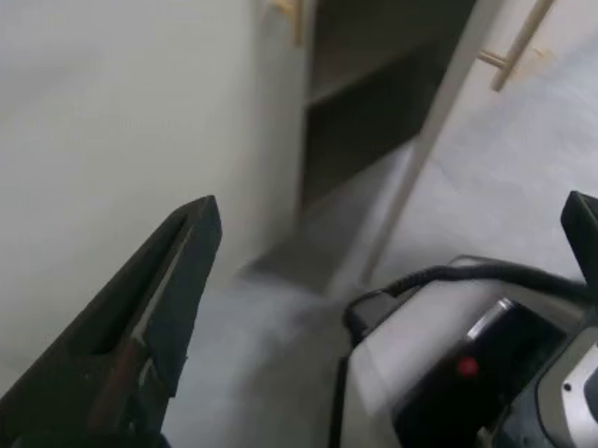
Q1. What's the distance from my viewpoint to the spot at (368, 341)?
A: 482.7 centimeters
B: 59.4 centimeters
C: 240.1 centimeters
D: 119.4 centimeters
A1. B

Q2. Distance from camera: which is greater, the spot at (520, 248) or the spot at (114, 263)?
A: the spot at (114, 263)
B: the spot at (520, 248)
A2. B

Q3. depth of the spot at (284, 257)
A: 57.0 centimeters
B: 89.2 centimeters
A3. B

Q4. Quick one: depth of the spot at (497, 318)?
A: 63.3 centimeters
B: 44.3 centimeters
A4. A

